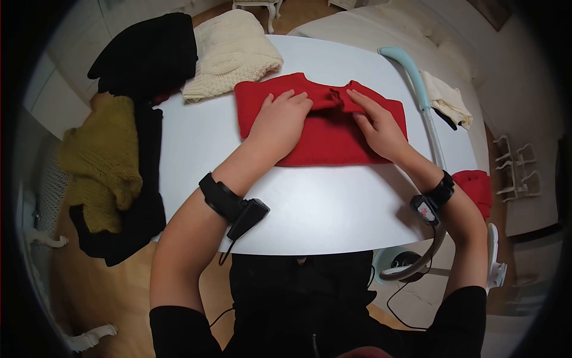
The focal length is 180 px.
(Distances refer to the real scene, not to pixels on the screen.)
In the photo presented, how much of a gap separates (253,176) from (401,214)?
0.30 m

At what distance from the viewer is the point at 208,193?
0.22 metres

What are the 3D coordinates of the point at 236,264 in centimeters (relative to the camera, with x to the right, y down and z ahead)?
(-15.2, 23.1, 44.9)

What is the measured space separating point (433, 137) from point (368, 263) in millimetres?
407

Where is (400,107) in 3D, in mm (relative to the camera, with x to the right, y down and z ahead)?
(268, -180, 363)

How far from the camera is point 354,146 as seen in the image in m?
0.32

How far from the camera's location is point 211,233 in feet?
0.76

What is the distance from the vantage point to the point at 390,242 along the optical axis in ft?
1.00

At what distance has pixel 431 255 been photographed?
12.49 inches

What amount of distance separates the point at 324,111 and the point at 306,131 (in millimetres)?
69

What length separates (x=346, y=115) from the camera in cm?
35.3

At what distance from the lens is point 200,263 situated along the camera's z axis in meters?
0.23

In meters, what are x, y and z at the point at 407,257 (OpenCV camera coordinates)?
(0.680, 0.445, 0.840)

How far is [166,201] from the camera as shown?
10.82 inches

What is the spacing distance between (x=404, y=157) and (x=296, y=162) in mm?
188

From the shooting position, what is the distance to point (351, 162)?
315 millimetres

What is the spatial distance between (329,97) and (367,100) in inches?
2.98
